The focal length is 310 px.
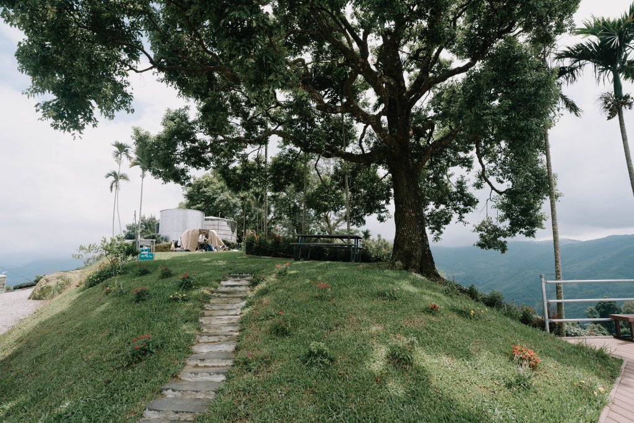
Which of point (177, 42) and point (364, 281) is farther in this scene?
point (177, 42)

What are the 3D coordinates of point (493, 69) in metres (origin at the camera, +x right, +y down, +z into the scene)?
(5.40, -4.35, 9.35)

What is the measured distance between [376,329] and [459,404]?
6.37ft

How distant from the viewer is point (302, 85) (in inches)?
374

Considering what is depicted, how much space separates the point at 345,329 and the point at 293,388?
1.67 m

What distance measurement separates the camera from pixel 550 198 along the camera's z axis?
38.7ft

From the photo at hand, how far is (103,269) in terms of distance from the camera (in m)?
12.6

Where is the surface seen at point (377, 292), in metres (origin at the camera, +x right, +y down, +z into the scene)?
(1.45, 1.93, 7.28)

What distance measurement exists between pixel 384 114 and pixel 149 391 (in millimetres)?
11095

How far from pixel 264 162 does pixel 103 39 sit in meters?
8.27

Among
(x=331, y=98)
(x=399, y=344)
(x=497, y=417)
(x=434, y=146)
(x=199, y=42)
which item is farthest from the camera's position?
(x=331, y=98)

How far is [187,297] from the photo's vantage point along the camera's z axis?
26.2 ft

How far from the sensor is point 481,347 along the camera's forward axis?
5395mm

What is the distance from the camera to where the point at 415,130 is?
12188 mm

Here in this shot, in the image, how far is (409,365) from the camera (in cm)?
466

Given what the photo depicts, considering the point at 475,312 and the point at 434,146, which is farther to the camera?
the point at 434,146

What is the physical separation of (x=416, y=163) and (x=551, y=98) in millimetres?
5161

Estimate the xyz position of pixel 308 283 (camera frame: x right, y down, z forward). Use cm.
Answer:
(-22, 192, 820)

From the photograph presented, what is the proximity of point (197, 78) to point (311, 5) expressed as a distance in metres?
4.90

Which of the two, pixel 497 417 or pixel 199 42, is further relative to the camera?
pixel 199 42

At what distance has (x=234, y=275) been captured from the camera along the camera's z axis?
10.1 metres

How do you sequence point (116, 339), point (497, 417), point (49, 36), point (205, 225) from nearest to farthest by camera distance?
point (497, 417) < point (116, 339) < point (49, 36) < point (205, 225)

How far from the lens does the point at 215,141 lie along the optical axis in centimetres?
1359
